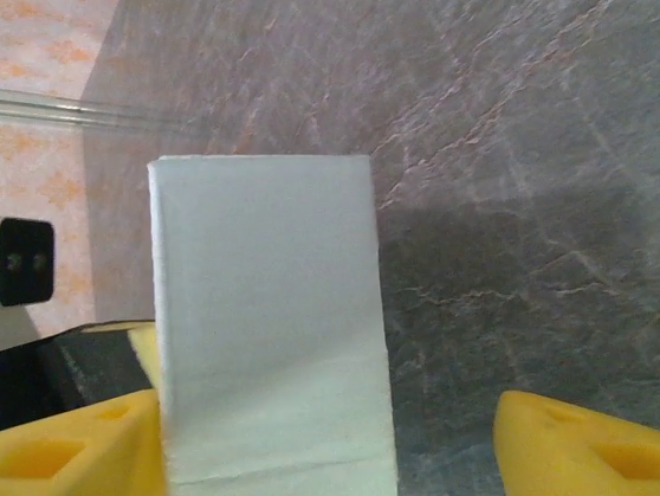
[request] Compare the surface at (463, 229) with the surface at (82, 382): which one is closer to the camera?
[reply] The surface at (463, 229).
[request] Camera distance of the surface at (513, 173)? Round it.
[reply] 14 cm.
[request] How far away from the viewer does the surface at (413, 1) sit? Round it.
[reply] 16 cm.
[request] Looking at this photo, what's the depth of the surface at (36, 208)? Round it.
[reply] 67 cm.
